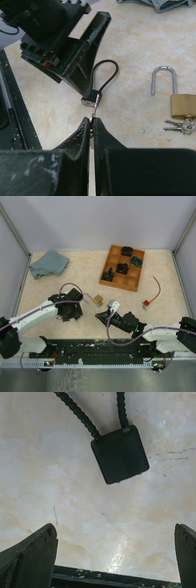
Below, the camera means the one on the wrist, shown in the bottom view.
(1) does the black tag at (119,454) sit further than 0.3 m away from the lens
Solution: No.
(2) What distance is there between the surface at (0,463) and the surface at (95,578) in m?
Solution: 0.149
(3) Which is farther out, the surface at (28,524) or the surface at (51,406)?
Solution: surface at (28,524)
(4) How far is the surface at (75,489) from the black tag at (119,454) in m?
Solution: 0.053
